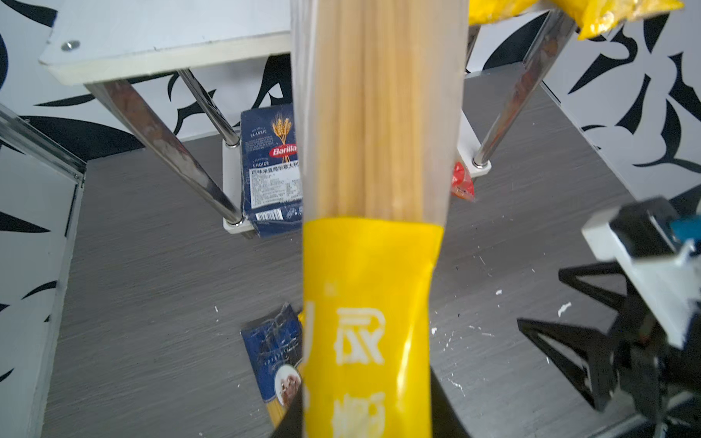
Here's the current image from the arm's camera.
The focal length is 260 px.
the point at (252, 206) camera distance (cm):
39.2
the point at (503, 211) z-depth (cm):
51.5
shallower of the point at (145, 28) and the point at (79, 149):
point at (145, 28)
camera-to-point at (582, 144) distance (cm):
57.2
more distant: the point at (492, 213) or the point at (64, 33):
point at (492, 213)
